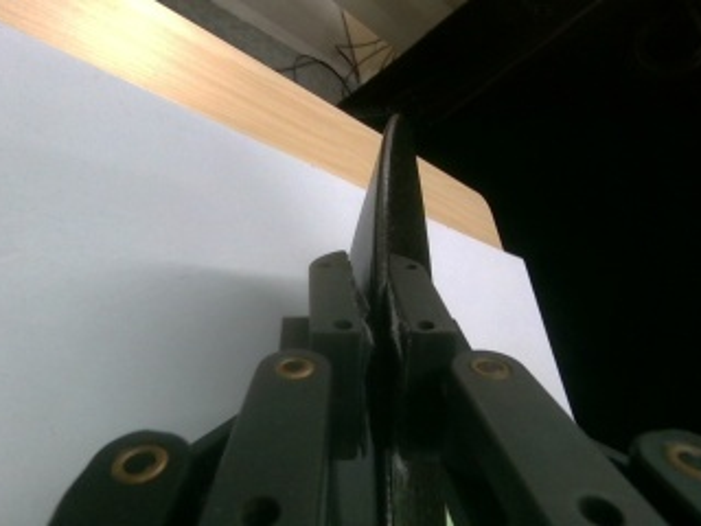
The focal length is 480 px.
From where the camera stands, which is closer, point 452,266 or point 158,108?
point 158,108

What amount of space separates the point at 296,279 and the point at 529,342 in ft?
1.227

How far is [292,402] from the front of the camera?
0.063m

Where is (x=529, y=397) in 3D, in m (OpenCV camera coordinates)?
(0.024, 0.018, 0.065)

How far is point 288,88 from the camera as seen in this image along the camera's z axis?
0.412 metres

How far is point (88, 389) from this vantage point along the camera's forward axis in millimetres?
177

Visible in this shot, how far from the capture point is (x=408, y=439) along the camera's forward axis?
0.258ft

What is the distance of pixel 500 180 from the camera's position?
1.411 metres

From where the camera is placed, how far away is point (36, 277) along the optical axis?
176mm

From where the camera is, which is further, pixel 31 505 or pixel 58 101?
pixel 58 101

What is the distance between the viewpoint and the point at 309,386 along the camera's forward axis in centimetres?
6.7

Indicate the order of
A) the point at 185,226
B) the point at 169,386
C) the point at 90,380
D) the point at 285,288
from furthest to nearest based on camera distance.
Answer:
the point at 285,288, the point at 185,226, the point at 169,386, the point at 90,380

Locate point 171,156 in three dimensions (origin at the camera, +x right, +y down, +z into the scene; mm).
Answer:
(-97, -58, 251)

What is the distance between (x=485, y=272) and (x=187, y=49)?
0.375 m

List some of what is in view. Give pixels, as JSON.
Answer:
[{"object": "plate", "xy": [395, 209]}]

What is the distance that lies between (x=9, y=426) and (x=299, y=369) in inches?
5.54

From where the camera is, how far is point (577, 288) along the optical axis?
1.147m

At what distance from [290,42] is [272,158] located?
1.751 meters
